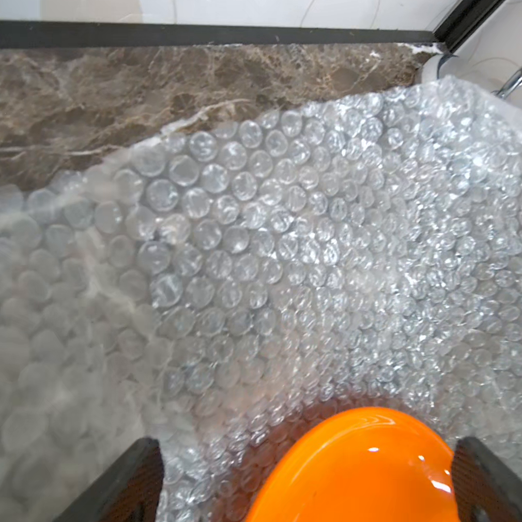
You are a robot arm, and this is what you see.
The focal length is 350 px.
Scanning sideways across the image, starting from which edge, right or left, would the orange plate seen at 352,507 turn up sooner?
right
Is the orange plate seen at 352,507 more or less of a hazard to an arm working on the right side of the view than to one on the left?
more
